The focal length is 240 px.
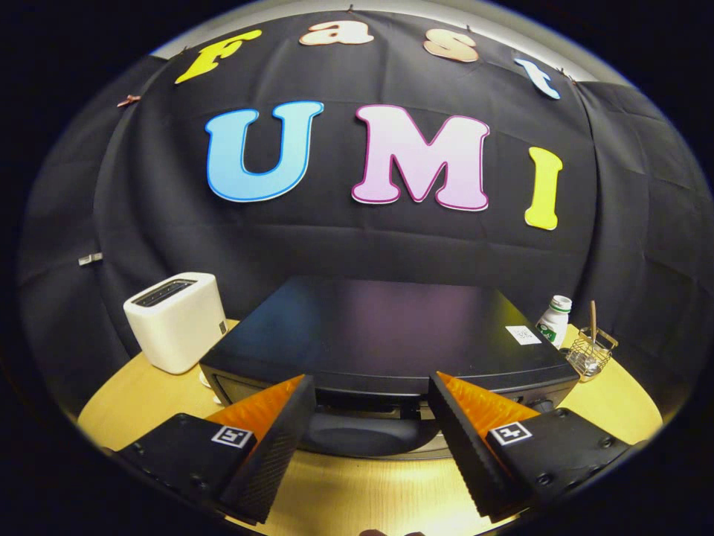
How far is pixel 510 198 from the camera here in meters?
0.56

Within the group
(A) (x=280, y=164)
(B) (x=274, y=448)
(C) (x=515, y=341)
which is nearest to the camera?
(B) (x=274, y=448)

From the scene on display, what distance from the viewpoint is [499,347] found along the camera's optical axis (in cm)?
17.7

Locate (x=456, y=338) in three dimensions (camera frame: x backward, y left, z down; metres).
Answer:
(-0.196, -0.088, 0.072)

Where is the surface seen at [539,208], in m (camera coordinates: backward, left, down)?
(-0.575, -0.554, -0.218)

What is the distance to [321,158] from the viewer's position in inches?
20.51

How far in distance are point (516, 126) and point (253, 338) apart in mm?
858

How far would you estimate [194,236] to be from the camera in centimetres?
55.1

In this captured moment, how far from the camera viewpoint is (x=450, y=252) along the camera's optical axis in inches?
23.78

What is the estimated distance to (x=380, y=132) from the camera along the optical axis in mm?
507

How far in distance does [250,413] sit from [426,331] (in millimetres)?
169

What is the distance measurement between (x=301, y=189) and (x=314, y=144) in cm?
13.2

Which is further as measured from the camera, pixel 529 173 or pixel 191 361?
pixel 529 173

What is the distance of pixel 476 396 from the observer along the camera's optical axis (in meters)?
0.10

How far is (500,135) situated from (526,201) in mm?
240

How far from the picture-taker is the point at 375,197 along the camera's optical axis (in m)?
0.56

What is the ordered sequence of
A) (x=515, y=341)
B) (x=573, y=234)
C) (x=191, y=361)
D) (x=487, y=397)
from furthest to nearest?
1. (x=573, y=234)
2. (x=191, y=361)
3. (x=515, y=341)
4. (x=487, y=397)

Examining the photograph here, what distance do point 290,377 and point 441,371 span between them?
10.7cm

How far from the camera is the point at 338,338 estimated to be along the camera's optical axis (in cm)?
19.7

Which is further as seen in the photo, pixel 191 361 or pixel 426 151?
pixel 426 151

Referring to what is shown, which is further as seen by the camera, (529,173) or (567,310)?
(529,173)

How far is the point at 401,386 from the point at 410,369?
2.0 centimetres

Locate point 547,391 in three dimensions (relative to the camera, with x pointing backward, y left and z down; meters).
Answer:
(-0.125, -0.151, 0.113)
